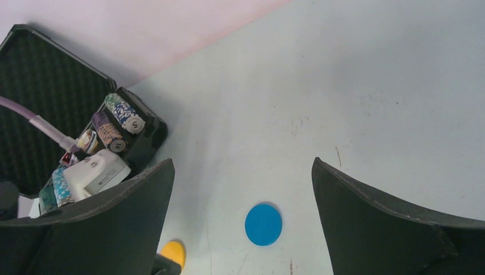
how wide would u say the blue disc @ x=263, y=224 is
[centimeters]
4.9 centimeters.
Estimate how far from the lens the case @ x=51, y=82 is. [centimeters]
53.7 centimeters.
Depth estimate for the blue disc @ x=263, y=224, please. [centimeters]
30.9 centimeters.
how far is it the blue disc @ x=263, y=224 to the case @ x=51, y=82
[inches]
21.8 inches.
